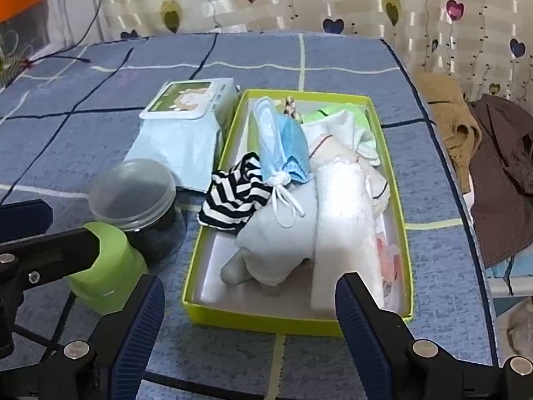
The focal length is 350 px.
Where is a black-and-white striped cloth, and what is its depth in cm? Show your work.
Pixel: (235, 196)
Edges: (203, 225), (261, 167)
Apparent size = sqrt((261 - 203)**2 + (225 - 167)**2) = 82 px
Actual size ~ 6.1 cm
Depth = focal length * actual size / apparent size = 350 * 6.1 / 82 = 26.0 cm
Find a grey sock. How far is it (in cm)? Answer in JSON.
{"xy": [277, 244], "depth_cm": 23.1}
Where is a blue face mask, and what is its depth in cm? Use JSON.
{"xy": [280, 140], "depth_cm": 25.9}
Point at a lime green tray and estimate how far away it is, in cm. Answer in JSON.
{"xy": [212, 309], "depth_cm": 21.6}
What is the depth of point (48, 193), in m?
0.346
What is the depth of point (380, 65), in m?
0.517
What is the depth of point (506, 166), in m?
0.615
